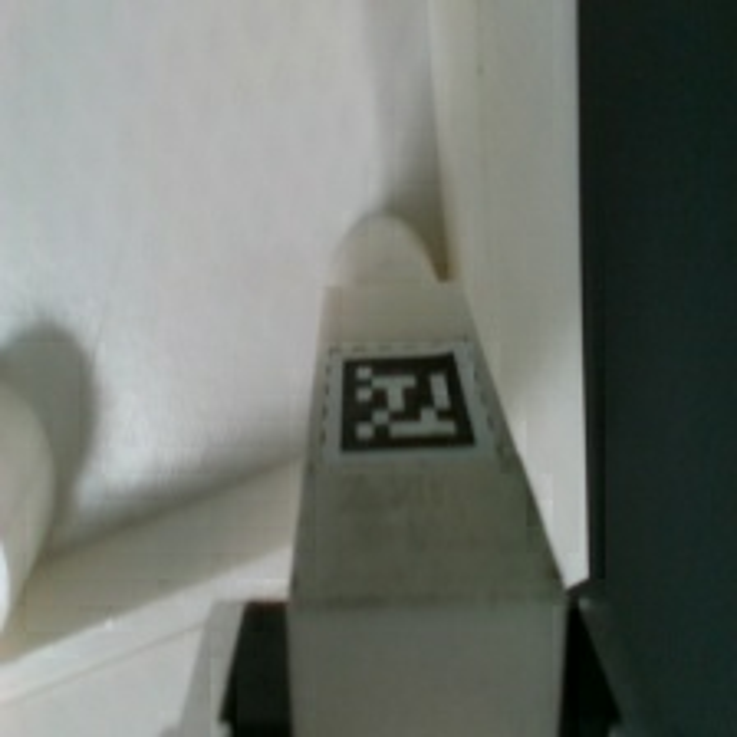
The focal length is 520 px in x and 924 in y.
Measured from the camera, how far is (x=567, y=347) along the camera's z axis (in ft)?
0.412

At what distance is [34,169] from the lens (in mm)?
133

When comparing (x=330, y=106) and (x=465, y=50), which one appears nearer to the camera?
(x=465, y=50)

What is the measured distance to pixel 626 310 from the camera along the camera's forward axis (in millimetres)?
154

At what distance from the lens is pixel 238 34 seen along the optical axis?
5.10 inches

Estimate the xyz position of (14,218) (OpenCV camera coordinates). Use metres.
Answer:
(-0.094, -0.021, 0.136)

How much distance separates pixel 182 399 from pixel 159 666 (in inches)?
1.62

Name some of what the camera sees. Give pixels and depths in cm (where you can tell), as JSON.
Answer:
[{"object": "white panel", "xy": [166, 199], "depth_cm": 13.7}, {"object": "leg", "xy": [406, 429]}]

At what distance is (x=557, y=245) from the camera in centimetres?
12.0

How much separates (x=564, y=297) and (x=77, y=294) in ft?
0.415

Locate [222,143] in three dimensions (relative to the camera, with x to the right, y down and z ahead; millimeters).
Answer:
(-39, -32, 135)

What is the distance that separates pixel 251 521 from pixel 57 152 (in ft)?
0.240

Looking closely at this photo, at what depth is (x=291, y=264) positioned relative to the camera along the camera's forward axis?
14.3cm

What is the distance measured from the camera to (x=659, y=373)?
15.9 centimetres

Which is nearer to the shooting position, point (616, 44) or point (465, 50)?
point (465, 50)

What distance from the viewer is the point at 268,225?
0.140m

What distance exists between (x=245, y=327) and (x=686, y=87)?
126 mm

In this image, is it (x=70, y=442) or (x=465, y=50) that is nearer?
(x=465, y=50)
